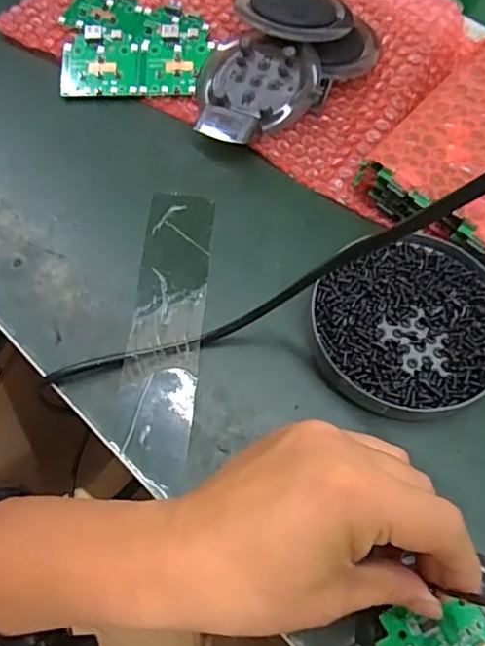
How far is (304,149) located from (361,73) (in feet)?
0.282

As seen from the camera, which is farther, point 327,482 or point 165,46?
point 165,46

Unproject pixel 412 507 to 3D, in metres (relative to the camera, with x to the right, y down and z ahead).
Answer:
(0.062, 0.068, 0.208)

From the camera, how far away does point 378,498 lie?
7.99 inches

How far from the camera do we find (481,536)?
0.940 ft

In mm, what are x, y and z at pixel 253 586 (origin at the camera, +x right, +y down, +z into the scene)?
(4, 96, 203)

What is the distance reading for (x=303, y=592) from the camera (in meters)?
0.209

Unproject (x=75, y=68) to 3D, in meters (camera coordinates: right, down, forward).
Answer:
(-0.127, -0.194, 0.417)

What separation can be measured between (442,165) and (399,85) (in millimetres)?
96

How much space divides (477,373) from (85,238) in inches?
10.13

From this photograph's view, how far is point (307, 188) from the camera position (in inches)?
15.37

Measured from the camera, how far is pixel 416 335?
0.334 metres

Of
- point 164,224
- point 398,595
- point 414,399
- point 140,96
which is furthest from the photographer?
point 140,96

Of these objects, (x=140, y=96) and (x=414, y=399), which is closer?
(x=414, y=399)

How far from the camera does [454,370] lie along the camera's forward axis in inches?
12.66

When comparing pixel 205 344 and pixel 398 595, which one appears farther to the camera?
pixel 205 344

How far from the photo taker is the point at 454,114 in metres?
0.372

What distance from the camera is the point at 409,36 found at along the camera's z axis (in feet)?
1.405

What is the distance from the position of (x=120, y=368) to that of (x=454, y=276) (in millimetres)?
209

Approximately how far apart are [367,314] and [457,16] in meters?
0.274

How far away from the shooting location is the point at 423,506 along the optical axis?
211 mm

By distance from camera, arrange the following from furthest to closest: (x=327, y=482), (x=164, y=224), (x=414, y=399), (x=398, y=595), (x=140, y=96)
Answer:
(x=140, y=96) > (x=164, y=224) > (x=414, y=399) > (x=398, y=595) > (x=327, y=482)

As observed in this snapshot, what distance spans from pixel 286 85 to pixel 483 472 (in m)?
0.285
